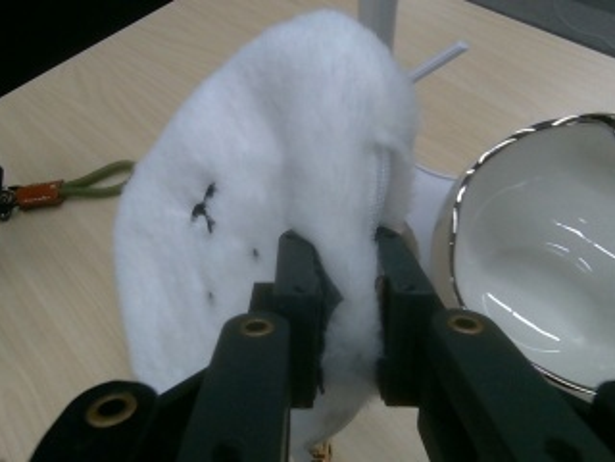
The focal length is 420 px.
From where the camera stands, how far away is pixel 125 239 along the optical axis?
143 millimetres

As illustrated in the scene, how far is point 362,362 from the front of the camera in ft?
0.272

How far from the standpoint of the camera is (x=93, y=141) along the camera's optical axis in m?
0.370

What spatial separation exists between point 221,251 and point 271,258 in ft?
0.067

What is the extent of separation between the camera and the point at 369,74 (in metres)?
0.088

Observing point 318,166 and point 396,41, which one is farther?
point 396,41

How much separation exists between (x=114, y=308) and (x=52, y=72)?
298 mm

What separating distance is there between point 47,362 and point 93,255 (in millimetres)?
79

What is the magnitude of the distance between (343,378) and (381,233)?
3.2 cm

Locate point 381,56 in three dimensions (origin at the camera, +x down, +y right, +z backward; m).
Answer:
(-0.038, 0.016, -0.092)

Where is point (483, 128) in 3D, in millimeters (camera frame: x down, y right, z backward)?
(-84, 144, -344)

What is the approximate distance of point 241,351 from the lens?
0.062 metres

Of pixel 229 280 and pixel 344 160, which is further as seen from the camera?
pixel 229 280

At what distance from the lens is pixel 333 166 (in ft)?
0.294

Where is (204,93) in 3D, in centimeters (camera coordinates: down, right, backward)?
(-4.2, -3.2, -12.8)

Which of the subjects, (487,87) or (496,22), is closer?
(487,87)

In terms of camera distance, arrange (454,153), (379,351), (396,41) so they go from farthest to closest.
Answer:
1. (396,41)
2. (454,153)
3. (379,351)

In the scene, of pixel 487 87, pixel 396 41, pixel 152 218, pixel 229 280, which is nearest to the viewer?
pixel 229 280

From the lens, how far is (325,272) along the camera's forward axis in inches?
3.54

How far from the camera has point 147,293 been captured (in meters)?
0.135

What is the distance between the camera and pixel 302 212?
95mm

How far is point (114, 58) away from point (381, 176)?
1.445 feet

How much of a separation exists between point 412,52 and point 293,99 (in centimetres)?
35.0
